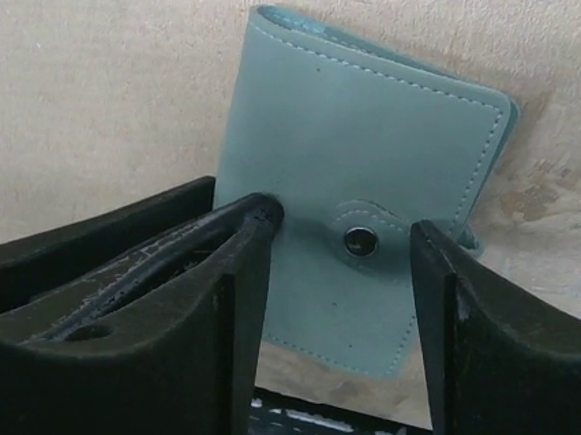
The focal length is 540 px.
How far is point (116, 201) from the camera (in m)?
0.205
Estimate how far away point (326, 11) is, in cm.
14.9
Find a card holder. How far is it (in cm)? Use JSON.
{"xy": [356, 134], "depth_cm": 14.9}
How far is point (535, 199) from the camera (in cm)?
15.3
